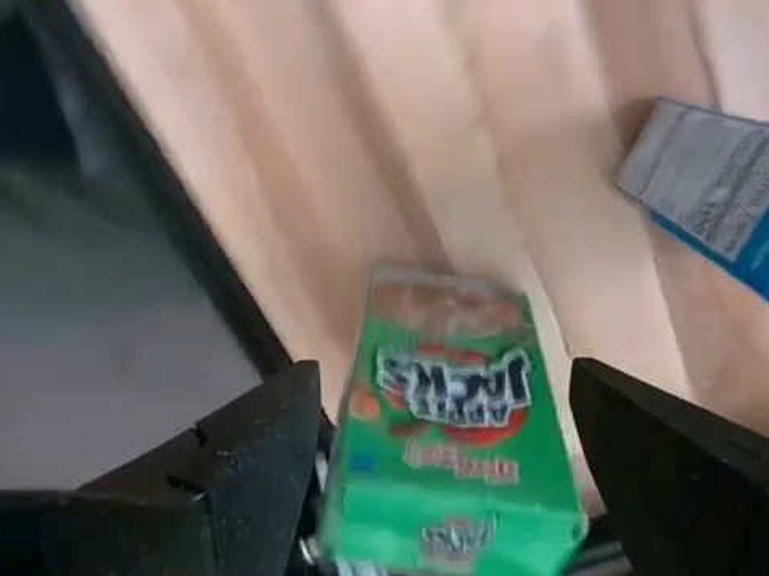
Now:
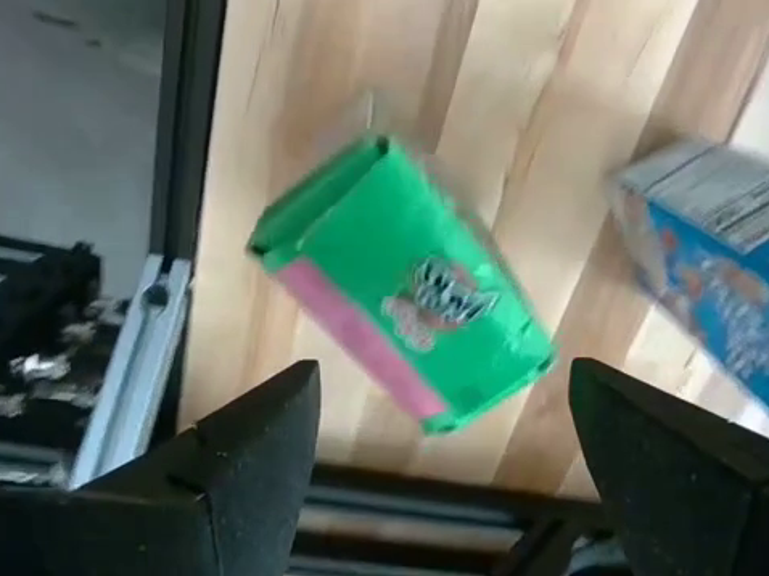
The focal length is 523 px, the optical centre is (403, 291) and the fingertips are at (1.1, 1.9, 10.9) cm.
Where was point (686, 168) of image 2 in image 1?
[664, 157]
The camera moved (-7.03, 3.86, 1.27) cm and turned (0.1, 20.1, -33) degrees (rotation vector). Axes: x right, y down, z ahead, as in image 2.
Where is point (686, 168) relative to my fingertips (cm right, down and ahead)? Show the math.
Match in image 1: (664, 157)
Lens distortion: small
Corrected for the turn = (664, 157) rotated by (-0.1, -20.1, 33) degrees = (496, 270)
Shift in x = 496 - 686 = -190 px
Pixels from centre = 496 - 403 = 93 px
Depth = (focal length * move right - pixels from centre * move ahead) / shift = (523 * (-7.03) - 93 * 1.27) / (-190) = (-3676.69 - 118.11) / (-190) = -3794.8 / (-190) = 20.0 cm
Right of the camera = (x - centre x) * depth / focal length = (686 - 403) * 20.0 / 523 = 10.8 cm
Down from the camera = (y - centre y) * depth / focal length = (168 - 291) * 20.0 / 523 = -4.7 cm
Offset = (right, down, depth) - fingertips = (10.8, -4.7, 20.0) - (1.1, 1.9, 10.9) = (9.7, -6.6, 9.1) cm
Would closing now pinch that exact spot? no
